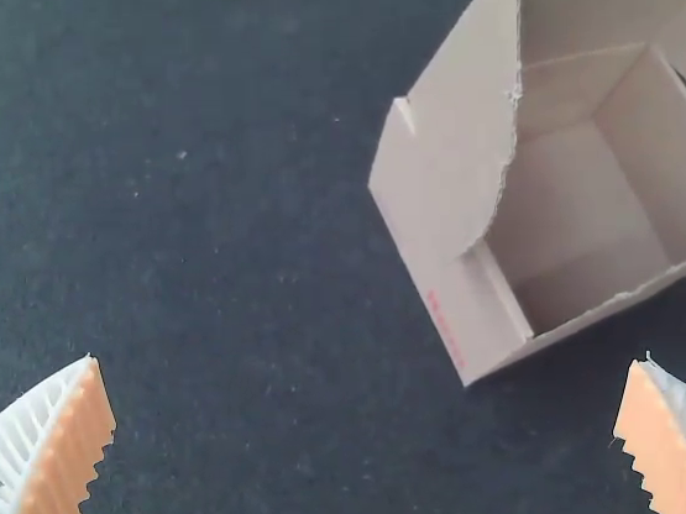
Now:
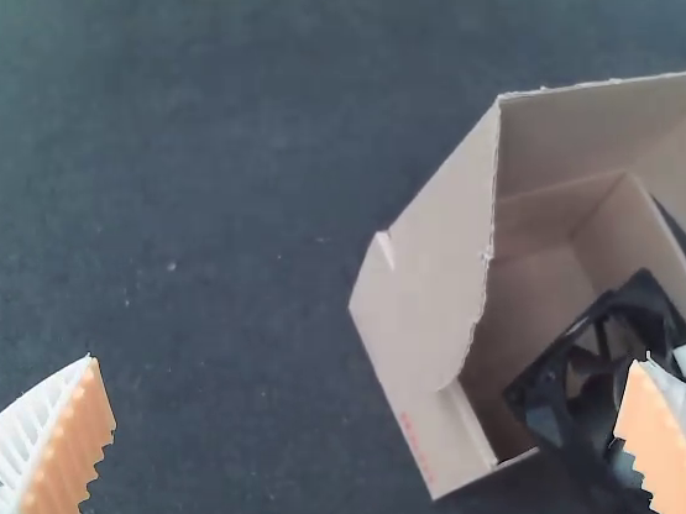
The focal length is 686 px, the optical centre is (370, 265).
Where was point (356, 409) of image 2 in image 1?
[380, 291]
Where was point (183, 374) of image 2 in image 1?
[196, 263]
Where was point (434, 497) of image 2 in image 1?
[465, 384]
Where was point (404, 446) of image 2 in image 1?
[432, 329]
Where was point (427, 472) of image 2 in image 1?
[457, 356]
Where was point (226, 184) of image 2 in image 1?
[236, 69]
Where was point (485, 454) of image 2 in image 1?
[520, 326]
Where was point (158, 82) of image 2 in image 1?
out of view
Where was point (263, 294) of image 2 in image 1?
[278, 176]
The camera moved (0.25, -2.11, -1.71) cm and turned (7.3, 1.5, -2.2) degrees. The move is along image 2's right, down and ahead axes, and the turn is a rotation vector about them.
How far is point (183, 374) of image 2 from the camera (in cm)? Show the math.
Same point in image 1: (196, 263)
Lens distortion: too large to triangulate
Estimated depth ~ 37.1 cm
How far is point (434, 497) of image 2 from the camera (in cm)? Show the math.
Same point in image 1: (465, 384)
Lens distortion: too large to triangulate
Estimated depth ~ 36.6 cm
